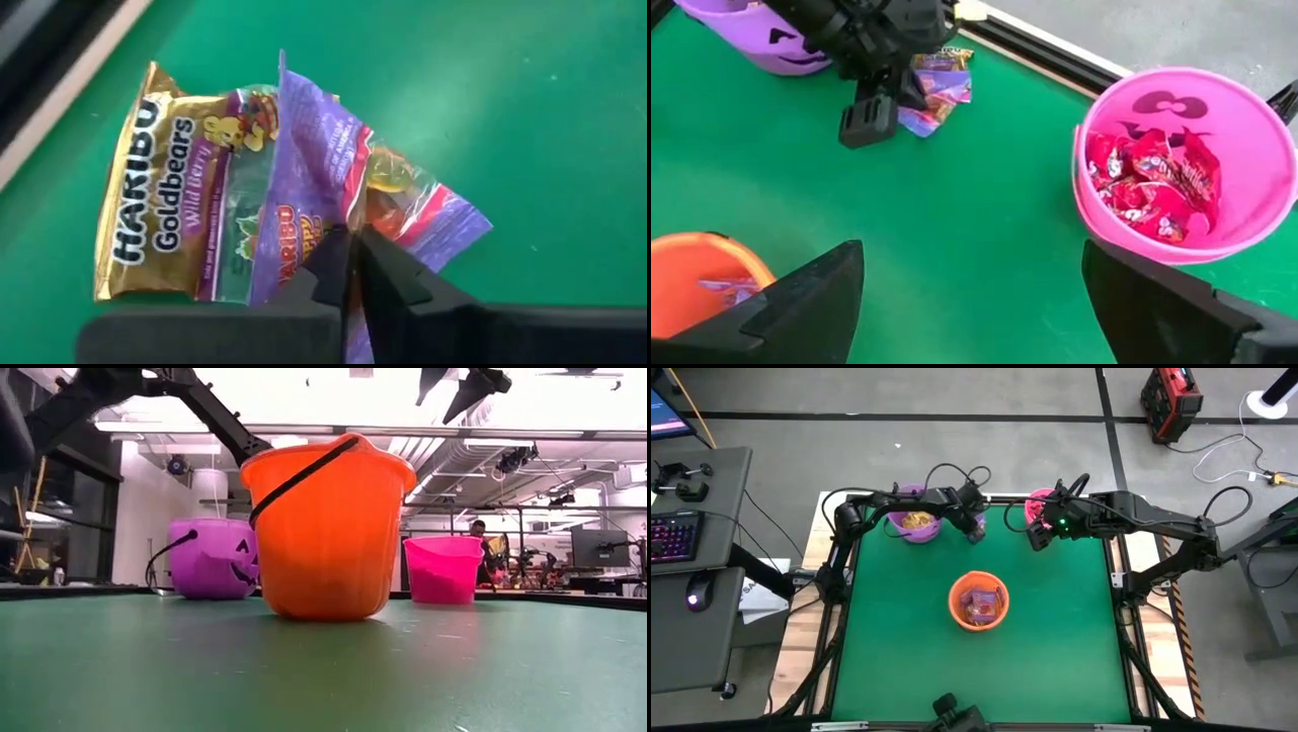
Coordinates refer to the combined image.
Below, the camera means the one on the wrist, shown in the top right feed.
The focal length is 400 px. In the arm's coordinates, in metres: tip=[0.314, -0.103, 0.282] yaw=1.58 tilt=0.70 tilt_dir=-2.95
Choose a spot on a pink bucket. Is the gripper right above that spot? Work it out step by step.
Pink bucket: pixel (1188, 161)
Going straight down, the gripper lands at: (999, 305)
Offset right in the image ≈ 0.171 m
Offset up in the image ≈ 0.118 m
Image right, in the arm's axes = (cos(yaw), sin(yaw)) = (cos(1.58), sin(1.58)) = (-0.009, 1.000)
Image up, in the arm's axes = (-sin(yaw), cos(yaw)) = (-1.000, -0.009)
Move = offset right × image right + offset up × image up = 0.171 × (-0.009, 1.000) + 0.118 × (-1.000, -0.009) = (-0.120, 0.170) m
Target = tip + move = (0.314, -0.103) + (-0.120, 0.170) = (0.194, 0.067) m
Distance to move = √((-0.120)² + 0.170²) = 0.208 m
Lined up (within 0.02 m)? 0.208 ≥ 0.02, so no
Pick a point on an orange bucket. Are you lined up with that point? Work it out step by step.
Orange bucket: pixel (658, 286)
Going straight down, the gripper lands at: (999, 305)
Offset right in the image ≈ -0.271 m
Offset up in the image ≈ 0.010 m
Image right, in the arm's axes = (cos(yaw), sin(yaw)) = (cos(1.58), sin(1.58)) = (-0.009, 1.000)
Image up, in the arm's axes = (-sin(yaw), cos(yaw)) = (-1.000, -0.009)
Move = offset right × image right + offset up × image up = -0.271 × (-0.009, 1.000) + 0.010 × (-1.000, -0.009) = (-0.008, -0.271) m
Target = tip + move = (0.314, -0.103) + (-0.008, -0.271) = (0.306, -0.374) m
Distance to move = √((-0.008)² + (-0.271)²) = 0.271 m
Lined up (within 0.02 m)? 0.271 ≥ 0.02, so no
